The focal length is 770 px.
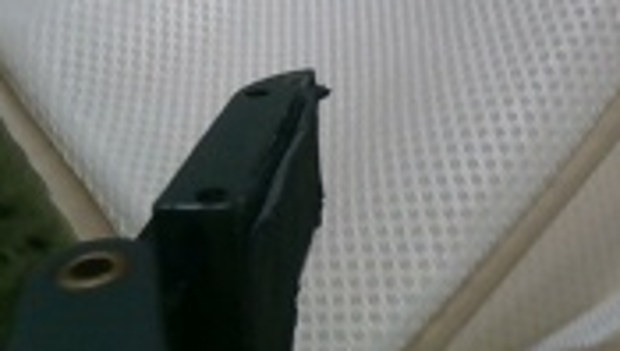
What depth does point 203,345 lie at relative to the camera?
7.9 centimetres

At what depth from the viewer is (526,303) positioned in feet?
0.666

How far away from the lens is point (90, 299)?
2.75 inches

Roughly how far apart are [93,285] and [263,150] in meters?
0.022

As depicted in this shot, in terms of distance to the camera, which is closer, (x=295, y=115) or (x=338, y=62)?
(x=295, y=115)

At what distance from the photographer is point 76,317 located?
0.068m

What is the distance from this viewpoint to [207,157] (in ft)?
0.275

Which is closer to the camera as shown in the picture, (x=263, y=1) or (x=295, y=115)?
(x=295, y=115)

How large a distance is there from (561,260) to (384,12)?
8.8 centimetres

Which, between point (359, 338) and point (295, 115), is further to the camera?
point (359, 338)

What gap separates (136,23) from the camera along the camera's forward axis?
0.820 feet

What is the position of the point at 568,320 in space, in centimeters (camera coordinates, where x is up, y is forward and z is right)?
(-3.8, 19.9, 6.8)

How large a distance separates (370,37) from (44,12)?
0.108 meters

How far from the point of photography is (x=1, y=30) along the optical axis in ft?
0.855

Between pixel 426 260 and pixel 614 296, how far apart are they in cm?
5.9

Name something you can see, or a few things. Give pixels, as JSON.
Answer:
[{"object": "zipper", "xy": [614, 129]}]

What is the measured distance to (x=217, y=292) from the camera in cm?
7.7

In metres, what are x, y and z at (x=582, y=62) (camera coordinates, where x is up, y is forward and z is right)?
(0.028, 0.186, 0.069)
